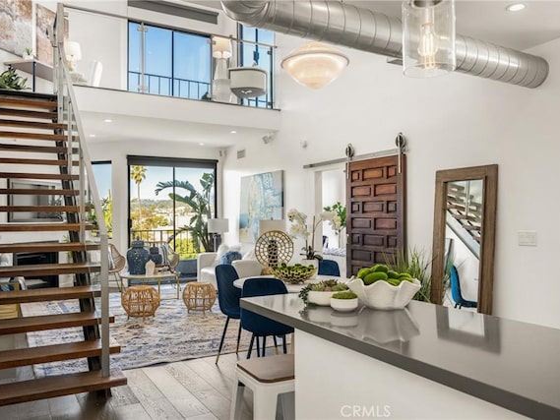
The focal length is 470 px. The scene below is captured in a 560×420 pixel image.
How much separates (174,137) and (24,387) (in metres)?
6.40

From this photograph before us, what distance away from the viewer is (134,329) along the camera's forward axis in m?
5.66

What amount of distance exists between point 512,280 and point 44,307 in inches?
247

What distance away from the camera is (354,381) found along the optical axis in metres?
1.59

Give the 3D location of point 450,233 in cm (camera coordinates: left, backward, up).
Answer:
(-173, -479, -24)

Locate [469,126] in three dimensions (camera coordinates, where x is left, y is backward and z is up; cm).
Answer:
(-188, -468, 83)

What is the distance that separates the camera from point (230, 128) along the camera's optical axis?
7.78 m

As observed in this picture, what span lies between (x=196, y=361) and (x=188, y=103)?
13.7 ft

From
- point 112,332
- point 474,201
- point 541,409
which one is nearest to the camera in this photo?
point 541,409

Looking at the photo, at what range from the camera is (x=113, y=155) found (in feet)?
31.8

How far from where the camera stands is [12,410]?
3.24m

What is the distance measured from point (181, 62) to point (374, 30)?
7234 mm

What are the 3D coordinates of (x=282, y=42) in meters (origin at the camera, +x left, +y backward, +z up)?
(-0.05, -7.99, 2.86)

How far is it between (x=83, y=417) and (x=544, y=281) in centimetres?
376

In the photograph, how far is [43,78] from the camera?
781 centimetres

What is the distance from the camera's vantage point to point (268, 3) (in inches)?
107

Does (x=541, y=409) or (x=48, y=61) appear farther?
(x=48, y=61)

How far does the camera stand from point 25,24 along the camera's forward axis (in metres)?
7.84

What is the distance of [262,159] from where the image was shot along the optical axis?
8.82 meters

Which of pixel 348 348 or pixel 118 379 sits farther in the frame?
pixel 118 379

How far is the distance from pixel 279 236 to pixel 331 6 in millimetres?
2333

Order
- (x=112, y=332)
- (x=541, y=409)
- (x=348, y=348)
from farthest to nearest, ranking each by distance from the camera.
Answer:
(x=112, y=332) → (x=348, y=348) → (x=541, y=409)

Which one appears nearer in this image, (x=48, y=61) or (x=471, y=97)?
(x=471, y=97)
